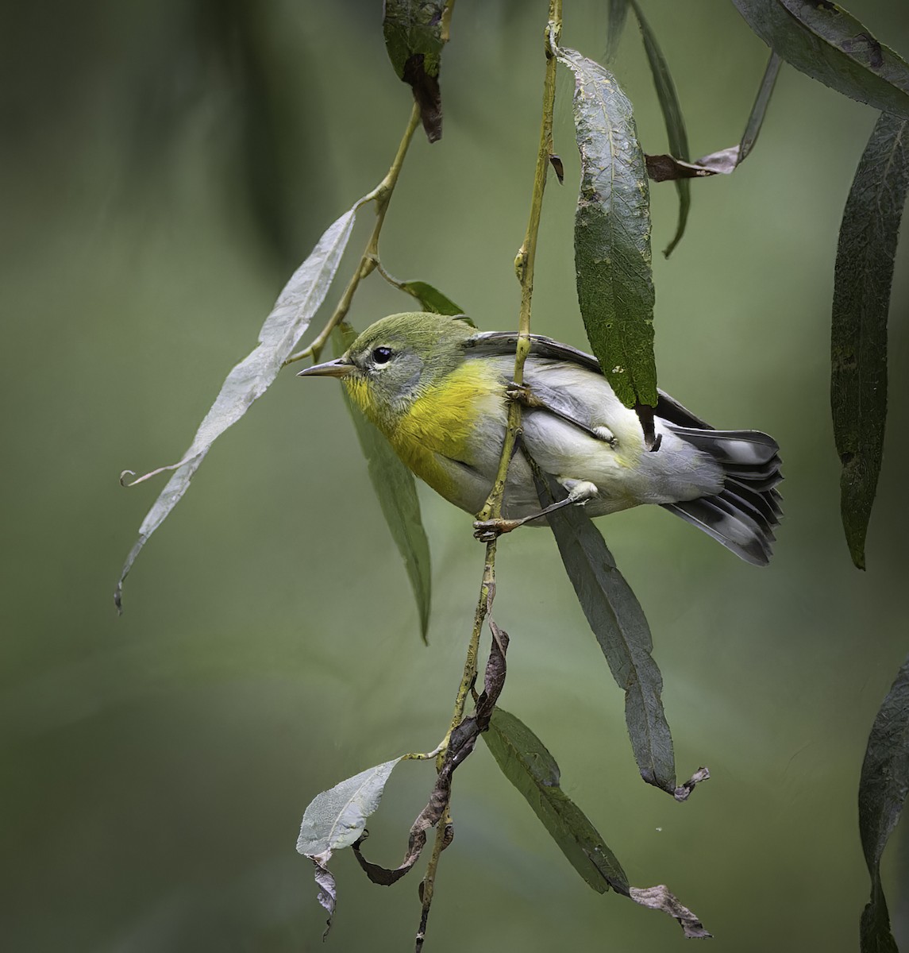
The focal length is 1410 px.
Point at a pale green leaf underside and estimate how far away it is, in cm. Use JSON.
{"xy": [252, 372], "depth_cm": 28.0}
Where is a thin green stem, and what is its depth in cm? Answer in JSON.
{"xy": [510, 447], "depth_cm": 28.7}
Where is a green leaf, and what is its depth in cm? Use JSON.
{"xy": [864, 319], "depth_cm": 29.7}
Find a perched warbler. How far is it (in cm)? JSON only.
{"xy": [560, 430], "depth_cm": 31.5}
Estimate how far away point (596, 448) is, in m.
0.317
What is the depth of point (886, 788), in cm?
29.8
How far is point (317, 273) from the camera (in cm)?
30.3
